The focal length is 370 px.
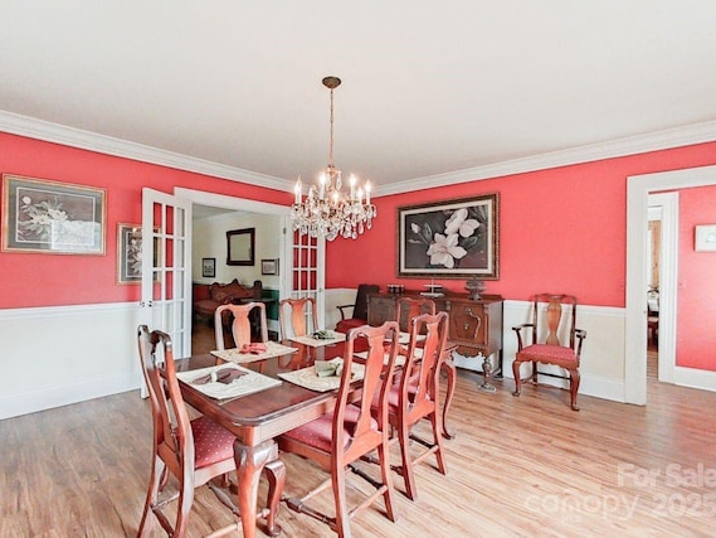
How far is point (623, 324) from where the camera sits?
3541 mm

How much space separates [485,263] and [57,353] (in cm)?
437

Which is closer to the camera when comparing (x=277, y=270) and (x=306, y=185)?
(x=306, y=185)

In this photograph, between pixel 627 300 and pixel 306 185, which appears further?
pixel 306 185

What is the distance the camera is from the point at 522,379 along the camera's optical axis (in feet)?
13.1

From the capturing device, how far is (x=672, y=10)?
1736mm

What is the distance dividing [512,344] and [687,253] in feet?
6.97

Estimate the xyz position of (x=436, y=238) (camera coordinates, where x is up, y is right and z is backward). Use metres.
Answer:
(0.39, 0.99, -4.76)

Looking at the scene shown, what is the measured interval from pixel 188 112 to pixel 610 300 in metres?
4.10

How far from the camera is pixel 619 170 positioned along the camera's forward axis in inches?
140

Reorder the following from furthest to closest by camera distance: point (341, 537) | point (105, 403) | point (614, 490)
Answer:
point (105, 403), point (614, 490), point (341, 537)

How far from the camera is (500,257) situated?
4.29m

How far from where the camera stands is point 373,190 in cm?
543

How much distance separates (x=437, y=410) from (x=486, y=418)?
3.20ft

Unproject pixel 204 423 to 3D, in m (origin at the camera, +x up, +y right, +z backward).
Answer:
(-0.77, -0.77, -1.82)

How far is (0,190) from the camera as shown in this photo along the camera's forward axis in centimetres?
285

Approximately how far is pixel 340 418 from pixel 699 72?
2.86 meters

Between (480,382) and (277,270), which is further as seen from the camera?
(277,270)

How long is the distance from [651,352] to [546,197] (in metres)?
3.02

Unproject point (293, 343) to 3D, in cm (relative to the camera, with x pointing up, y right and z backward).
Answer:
(-54, -47, -267)

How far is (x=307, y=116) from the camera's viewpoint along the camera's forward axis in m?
2.88

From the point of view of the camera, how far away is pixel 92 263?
3345 millimetres

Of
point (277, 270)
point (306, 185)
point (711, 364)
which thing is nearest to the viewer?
point (711, 364)
